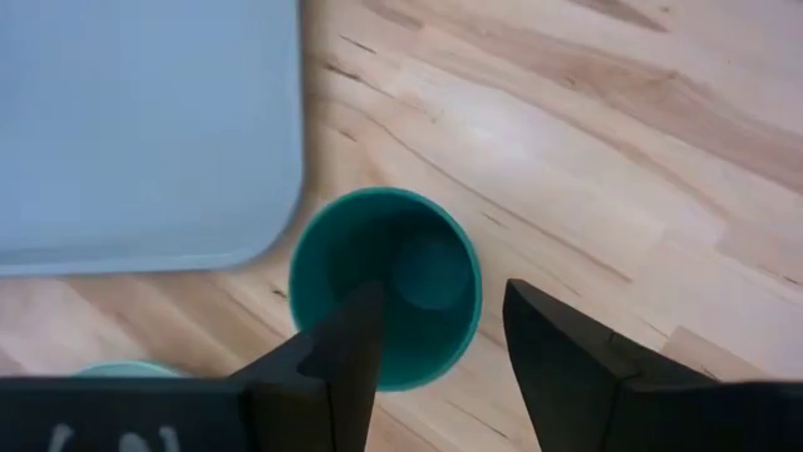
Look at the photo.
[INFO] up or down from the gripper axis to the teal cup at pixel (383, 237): down
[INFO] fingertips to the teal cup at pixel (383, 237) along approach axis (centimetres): 12
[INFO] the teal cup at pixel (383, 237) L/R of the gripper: left
